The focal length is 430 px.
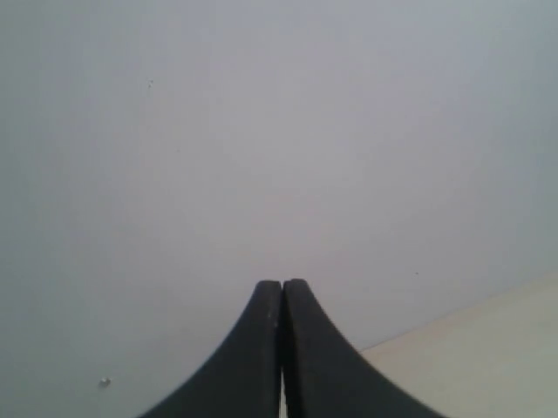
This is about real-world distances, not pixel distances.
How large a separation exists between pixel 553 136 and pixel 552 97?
5.1cm

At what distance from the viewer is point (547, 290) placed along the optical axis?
59.3cm

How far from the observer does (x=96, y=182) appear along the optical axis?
1.694 ft

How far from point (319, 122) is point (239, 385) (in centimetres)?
48.8

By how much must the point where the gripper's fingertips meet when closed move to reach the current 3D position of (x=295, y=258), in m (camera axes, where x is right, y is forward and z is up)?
(0.021, 0.443, -0.052)

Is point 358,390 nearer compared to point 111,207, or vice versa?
point 358,390

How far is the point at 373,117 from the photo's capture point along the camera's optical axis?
0.546 m

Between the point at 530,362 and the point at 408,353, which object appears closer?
the point at 530,362

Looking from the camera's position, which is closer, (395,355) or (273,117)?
(273,117)

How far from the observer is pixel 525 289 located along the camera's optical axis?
0.616 metres

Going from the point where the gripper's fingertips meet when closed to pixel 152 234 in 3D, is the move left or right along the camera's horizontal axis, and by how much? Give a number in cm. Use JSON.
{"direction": "left", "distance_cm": 15.7}

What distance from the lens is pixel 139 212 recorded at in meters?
0.528

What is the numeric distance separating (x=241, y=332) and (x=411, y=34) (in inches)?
20.92

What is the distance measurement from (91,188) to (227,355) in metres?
0.488

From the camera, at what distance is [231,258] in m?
0.552

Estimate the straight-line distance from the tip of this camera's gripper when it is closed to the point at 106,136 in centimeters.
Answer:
45.1

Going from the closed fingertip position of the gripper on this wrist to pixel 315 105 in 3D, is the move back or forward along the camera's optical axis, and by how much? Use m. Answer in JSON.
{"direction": "forward", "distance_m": 0.414}

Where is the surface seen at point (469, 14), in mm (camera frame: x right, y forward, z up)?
(240, 543, 224)

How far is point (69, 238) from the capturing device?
52.4cm

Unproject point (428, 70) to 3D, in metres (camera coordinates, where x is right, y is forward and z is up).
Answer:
(0.191, 0.547, 0.155)

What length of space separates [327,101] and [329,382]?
1.608 ft

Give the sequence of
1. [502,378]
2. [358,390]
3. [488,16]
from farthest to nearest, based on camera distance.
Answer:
[488,16]
[502,378]
[358,390]

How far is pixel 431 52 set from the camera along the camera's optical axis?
54.4cm

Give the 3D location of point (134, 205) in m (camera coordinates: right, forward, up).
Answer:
(-0.174, 0.526, -0.016)

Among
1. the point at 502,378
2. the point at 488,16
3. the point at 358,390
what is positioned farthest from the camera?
the point at 488,16

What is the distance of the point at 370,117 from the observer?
54.6 cm

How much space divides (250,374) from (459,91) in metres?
0.562
